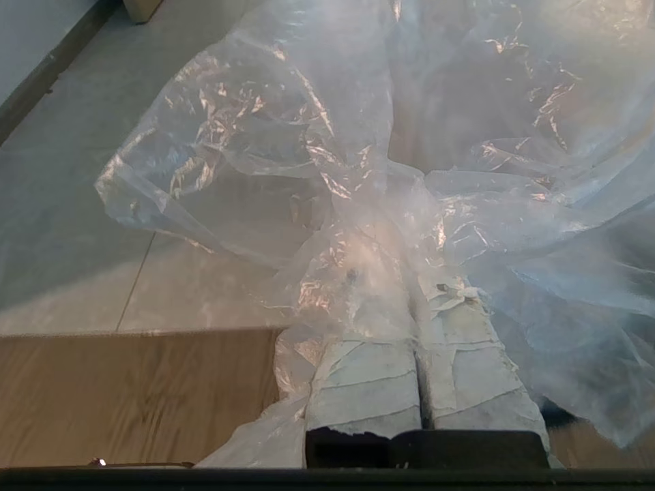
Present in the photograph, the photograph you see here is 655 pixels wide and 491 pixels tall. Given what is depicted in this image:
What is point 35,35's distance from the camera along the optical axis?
1.579 metres

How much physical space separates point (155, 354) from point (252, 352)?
19.1 cm

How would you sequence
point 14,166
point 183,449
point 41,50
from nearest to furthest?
point 183,449 < point 14,166 < point 41,50

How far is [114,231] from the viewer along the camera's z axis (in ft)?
3.552

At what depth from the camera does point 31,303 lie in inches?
39.10

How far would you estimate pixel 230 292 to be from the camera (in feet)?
3.113

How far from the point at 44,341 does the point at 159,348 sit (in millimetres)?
247

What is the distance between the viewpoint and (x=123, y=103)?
1493 mm

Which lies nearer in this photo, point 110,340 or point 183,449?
point 183,449

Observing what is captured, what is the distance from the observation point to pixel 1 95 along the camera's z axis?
4.705ft

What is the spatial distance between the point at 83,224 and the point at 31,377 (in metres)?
0.404

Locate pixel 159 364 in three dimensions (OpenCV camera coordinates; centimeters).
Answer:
(-31.8, 22.7, 86.1)

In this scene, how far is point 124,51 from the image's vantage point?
1.748 m

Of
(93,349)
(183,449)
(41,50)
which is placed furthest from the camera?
(41,50)

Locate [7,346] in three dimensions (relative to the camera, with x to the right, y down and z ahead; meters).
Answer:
(-0.642, 0.203, 0.930)

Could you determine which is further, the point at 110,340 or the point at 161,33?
the point at 161,33

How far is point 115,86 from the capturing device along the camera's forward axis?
5.161 ft

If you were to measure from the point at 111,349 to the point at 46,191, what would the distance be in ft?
1.957

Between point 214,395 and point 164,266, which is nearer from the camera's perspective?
point 214,395

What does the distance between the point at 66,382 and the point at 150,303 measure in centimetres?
20.4

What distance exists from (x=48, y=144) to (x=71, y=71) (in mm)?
458

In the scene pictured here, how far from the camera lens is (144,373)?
2.795 feet

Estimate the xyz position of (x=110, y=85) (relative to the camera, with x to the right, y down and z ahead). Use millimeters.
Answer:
(-753, -556, 1584)
